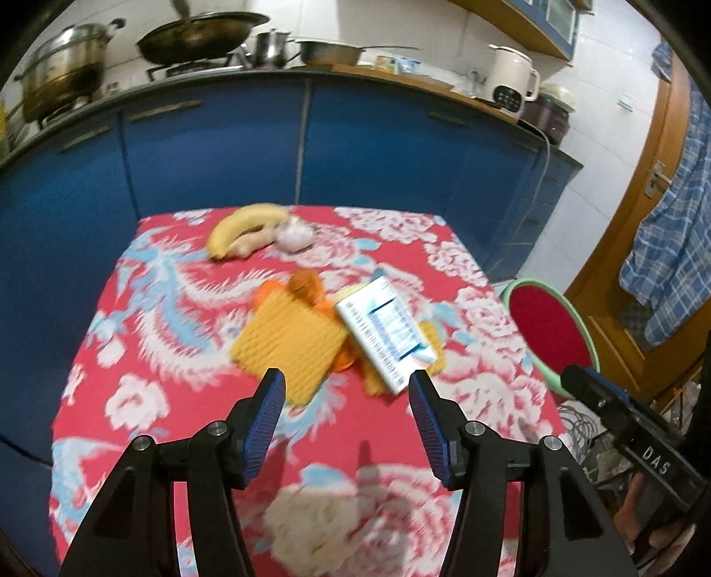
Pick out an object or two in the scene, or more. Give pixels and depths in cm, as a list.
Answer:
- red flowered table (147,400): 19.2 cm

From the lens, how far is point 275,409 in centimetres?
10.5

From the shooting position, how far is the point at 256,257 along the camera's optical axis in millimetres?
349

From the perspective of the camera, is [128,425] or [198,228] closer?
[128,425]

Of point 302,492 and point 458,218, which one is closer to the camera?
point 302,492

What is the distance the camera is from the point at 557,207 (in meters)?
1.013

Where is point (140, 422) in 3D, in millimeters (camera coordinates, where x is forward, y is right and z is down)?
(176, -188, 107)

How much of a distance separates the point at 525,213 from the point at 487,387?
1.048 meters

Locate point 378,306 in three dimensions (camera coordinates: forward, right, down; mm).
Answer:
(229, 24, 3)

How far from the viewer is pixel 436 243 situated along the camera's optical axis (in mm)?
445

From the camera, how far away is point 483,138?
2.057 ft

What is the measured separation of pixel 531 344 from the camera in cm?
50.8

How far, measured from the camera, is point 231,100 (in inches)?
14.85

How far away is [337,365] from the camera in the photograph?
248mm

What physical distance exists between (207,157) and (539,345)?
805mm

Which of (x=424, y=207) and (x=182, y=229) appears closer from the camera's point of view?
(x=182, y=229)

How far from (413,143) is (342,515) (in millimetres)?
719

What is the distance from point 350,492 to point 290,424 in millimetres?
76
